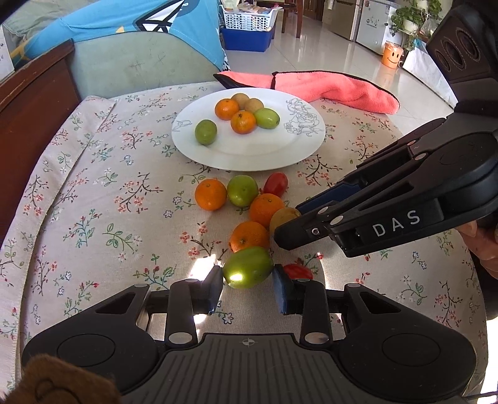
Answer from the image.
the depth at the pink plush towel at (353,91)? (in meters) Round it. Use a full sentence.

The pink plush towel at (353,91) sits 0.35 m from the camera.

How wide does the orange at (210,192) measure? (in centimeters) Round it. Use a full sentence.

The orange at (210,192) measures 3 cm across.

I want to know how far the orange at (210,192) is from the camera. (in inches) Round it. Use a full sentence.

The distance between the lens and the orange at (210,192) is 8 in.

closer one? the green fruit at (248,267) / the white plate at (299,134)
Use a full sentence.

Of the green fruit at (248,267) and the white plate at (299,134), the one in front from the camera's view is the green fruit.

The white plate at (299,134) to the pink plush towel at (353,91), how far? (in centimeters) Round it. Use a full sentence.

The distance from the white plate at (299,134) to the pink plush towel at (353,91) is 18 cm.

